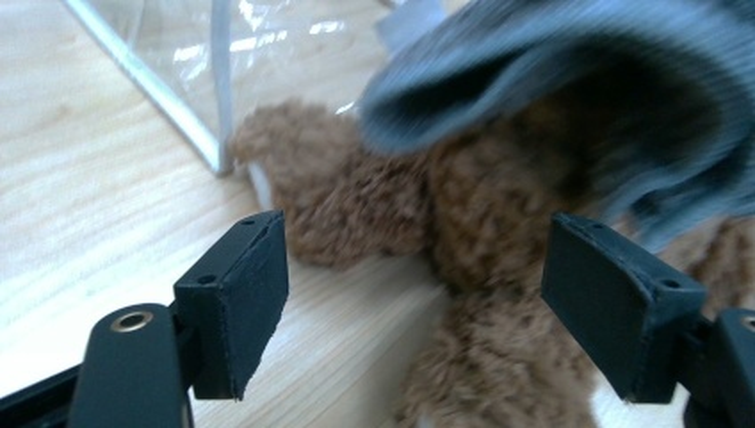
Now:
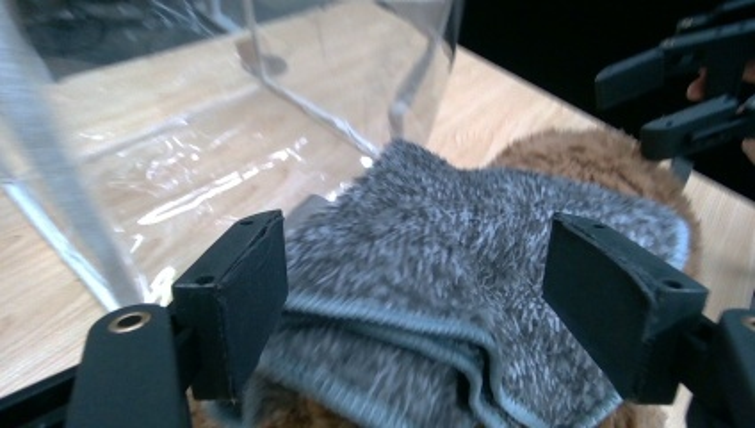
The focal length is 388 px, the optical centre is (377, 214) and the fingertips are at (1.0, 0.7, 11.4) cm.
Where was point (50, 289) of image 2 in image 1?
[108, 91]
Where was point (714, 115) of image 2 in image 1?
out of view
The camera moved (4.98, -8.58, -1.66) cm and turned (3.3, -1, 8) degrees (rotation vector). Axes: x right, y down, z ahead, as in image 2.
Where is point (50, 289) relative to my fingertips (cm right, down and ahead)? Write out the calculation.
In image 1: (108, 91)
Lens distortion: small
Without the rotation = (108, 91) rotated by (-3.3, 1, -8) degrees = (109, 153)
Shift in y = 153 - 289 = -136 px
Pixels from centre = 153 - 214 = -61 px
Depth = (focal length * move down - pixels from centre * move ahead) / shift = (388 * (-8.58) - (-61) * (-1.66)) / (-136) = (-3329.04 - 101.26) / (-136) = -3430.3 / (-136) = 25.2 cm
Right of the camera ~ -21.5 cm
Down from the camera ~ 4.9 cm
Offset = (right, down, depth) - fingertips = (-21.5, 4.9, 25.2) - (1.0, 0.7, 11.4) = (-22.5, 4.2, 13.8) cm
Would the fingertips close on that exact spot? no
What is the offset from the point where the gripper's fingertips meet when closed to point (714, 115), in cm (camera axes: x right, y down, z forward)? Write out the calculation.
In image 1: out of view, so can't triangulate
Depth ~ 19.1 cm
Right of the camera ~ 16.8 cm
Down from the camera ~ -4.9 cm
Offset = (right, down, depth) - fingertips = (16.8, -4.9, 19.1) - (1.0, 0.7, 11.4) = (15.8, -5.6, 7.7) cm
Would the fingertips close on that exact spot? no
